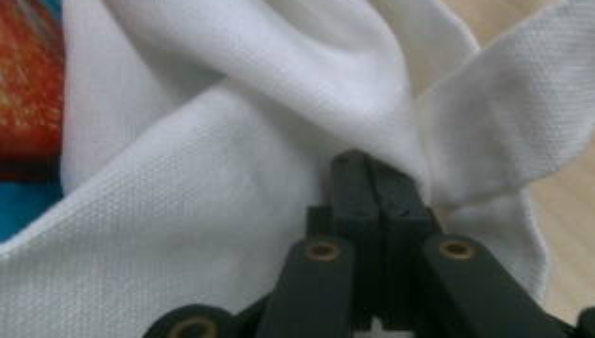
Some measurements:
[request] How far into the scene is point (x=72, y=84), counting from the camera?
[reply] roughly 0.099 m
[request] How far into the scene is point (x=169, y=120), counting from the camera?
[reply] roughly 0.092 m
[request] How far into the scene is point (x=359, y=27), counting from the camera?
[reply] roughly 0.100 m
